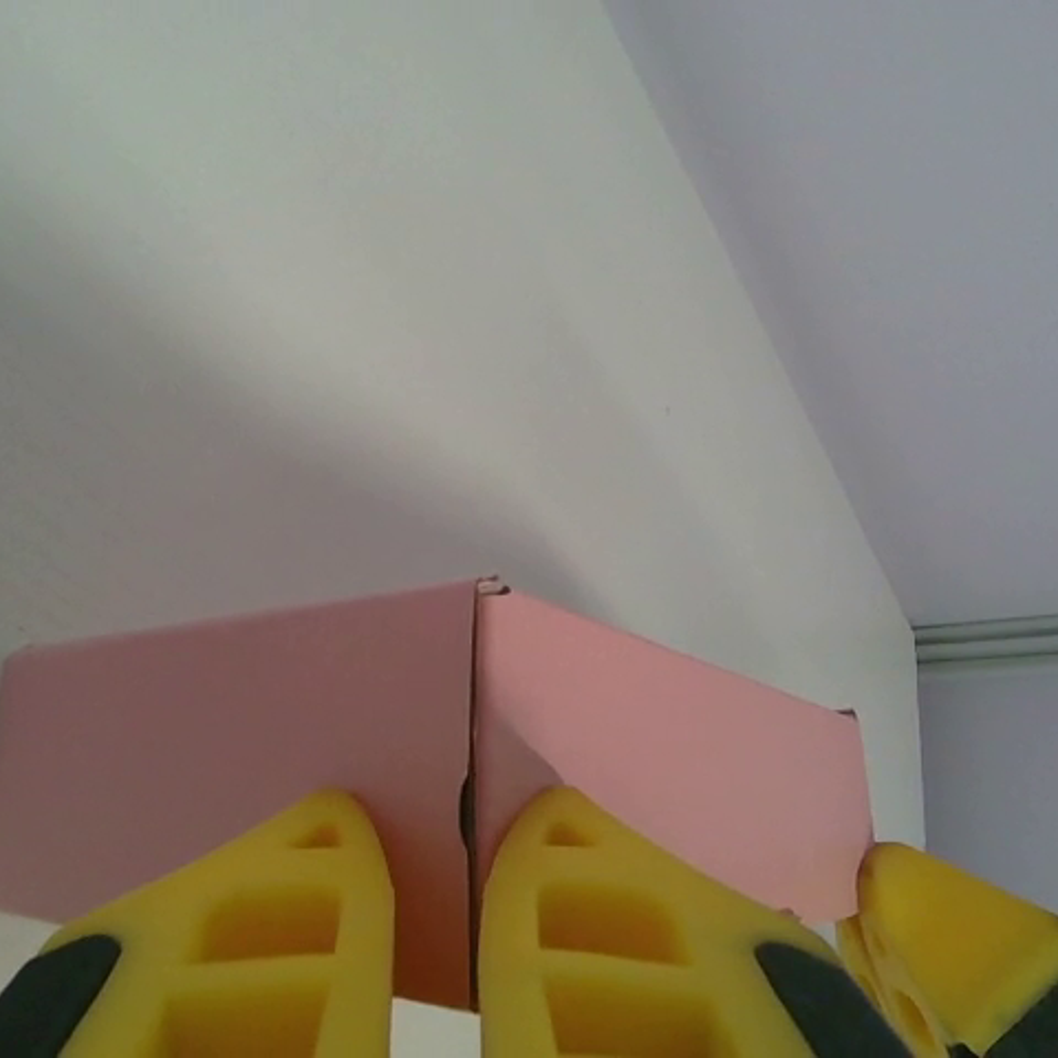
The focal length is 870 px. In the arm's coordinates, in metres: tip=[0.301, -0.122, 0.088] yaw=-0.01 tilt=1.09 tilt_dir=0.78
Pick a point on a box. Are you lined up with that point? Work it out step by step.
Box: pixel (243, 750)
Spot straight below the gripper: (41, 804)
Offset right in the picture ≈ -0.010 m (measured in the arm's xy plane; from this camera angle, the point appears right of the landing spot)
Offset up in the picture ≈ 0.010 m
Picture right, in the arm's axes = (cos(yaw), sin(yaw)) = (cos(-0.01), sin(-0.01)) = (1.000, -0.010)
Picture up, in the arm's axes = (-sin(yaw), cos(yaw)) = (0.010, 1.000)
Move = offset right × picture right + offset up × picture up = -0.010 × (1.000, -0.010) + 0.010 × (0.010, 1.000) = (-0.010, 0.010) m
Target = tip + move = (0.301, -0.122) + (-0.010, 0.010) = (0.291, -0.112) m
Distance to move = √((-0.010)² + 0.010²) = 0.014 m
Lined up (within 0.02 m)? 0.014 < 0.02, so yes
